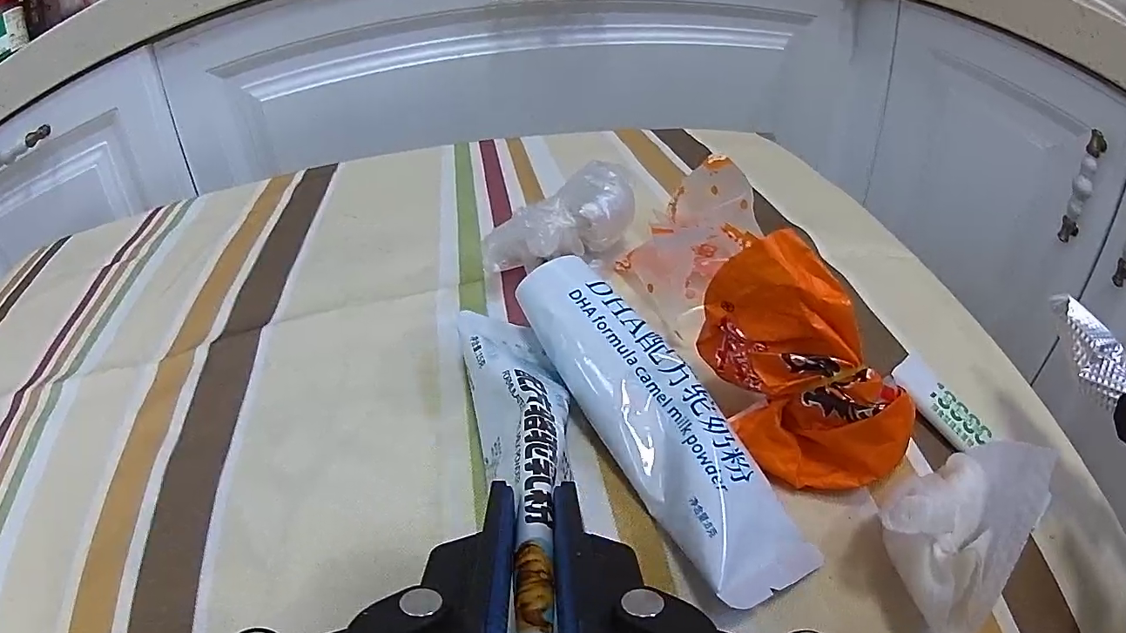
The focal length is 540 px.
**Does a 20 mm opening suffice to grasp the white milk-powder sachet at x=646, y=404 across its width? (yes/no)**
no

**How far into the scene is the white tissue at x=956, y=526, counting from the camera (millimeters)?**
approximately 104 mm

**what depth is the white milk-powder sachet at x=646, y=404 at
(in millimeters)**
approximately 161 mm

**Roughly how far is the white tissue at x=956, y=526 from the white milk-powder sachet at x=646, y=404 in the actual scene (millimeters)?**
approximately 100 mm

